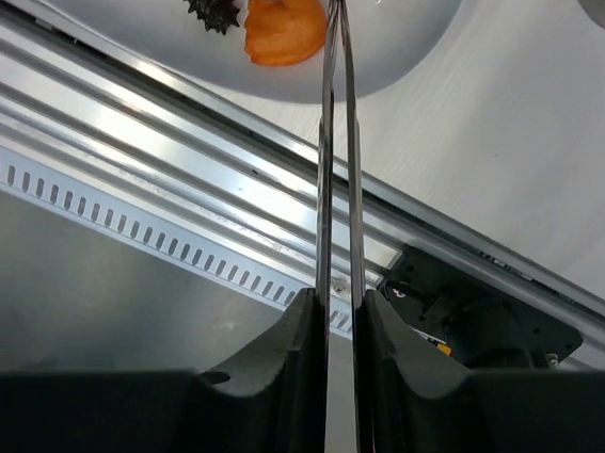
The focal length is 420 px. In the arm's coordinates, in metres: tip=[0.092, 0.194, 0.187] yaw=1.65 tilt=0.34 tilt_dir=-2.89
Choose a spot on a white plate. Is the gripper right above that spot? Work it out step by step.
White plate: at (399, 19)
Going straight down, the gripper lands at: (357, 145)
Gap right in the image ≈ 0.025 m
Gap up in the image ≈ 0.080 m
Image right, in the arm's axes = (cos(yaw), sin(yaw)) = (cos(1.65), sin(1.65)) = (-0.079, 0.997)
Image up, in the arm's axes = (-sin(yaw), cos(yaw)) = (-0.997, -0.079)
Move = gap right × image right + gap up × image up = 0.025 × (-0.079, 0.997) + 0.080 × (-0.997, -0.079) = (-0.082, 0.019) m
Target = tip + move = (0.092, 0.194) + (-0.082, 0.019) = (0.010, 0.213) m
Length of the move = √((-0.082)² + 0.019²) = 0.084 m
Lined up (within 0.02 m)? 0.084 ≥ 0.02, so no
